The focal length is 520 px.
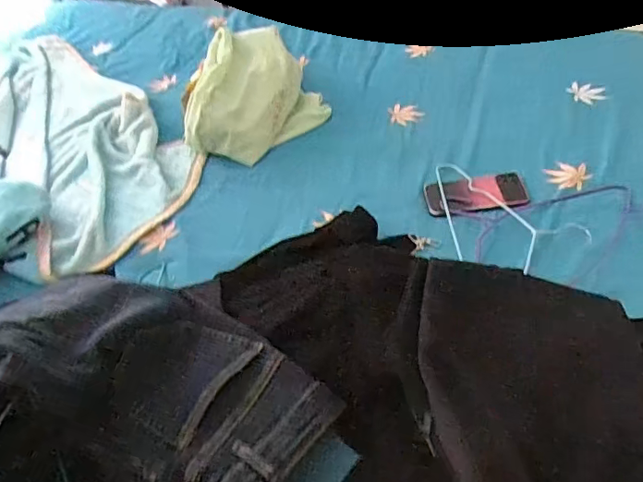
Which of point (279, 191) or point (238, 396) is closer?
point (238, 396)

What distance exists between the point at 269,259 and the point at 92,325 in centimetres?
26.8

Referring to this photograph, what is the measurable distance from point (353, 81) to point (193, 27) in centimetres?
53.0

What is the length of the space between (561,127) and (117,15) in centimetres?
117.8

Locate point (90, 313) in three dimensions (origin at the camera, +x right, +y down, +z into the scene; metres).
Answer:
(-0.262, 0.082, 0.596)

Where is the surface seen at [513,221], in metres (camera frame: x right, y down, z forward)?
(0.294, -0.030, 0.791)

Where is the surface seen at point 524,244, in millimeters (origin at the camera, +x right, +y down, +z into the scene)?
(295, 5, 751)

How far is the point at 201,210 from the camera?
92.4cm

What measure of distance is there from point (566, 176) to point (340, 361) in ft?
1.65

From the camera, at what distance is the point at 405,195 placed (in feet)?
2.91

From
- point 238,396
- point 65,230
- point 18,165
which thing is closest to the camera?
point 238,396

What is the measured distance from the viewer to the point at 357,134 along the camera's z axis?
100.3 cm

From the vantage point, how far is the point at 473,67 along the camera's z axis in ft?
3.77

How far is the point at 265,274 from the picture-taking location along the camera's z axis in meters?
0.75

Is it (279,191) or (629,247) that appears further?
(279,191)

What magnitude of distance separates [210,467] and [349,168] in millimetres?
574

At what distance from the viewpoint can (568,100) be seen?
100.0cm

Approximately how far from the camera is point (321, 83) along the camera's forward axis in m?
1.15

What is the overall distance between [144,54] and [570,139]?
1.03 metres

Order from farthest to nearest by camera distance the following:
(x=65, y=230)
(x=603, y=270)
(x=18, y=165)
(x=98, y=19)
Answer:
(x=98, y=19), (x=18, y=165), (x=65, y=230), (x=603, y=270)

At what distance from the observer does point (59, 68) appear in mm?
1310

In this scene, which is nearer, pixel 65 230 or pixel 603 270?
pixel 603 270

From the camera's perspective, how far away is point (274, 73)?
3.330 feet
